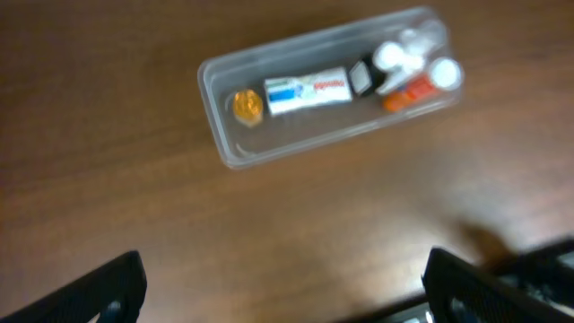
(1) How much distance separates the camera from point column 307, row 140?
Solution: 0.452 m
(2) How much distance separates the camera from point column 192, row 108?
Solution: 0.437 m
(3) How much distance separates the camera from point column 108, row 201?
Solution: 0.415 m
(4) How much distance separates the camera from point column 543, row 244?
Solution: 0.485 m
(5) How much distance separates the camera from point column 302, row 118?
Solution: 0.454 m
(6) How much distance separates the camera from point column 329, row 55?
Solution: 0.418 m
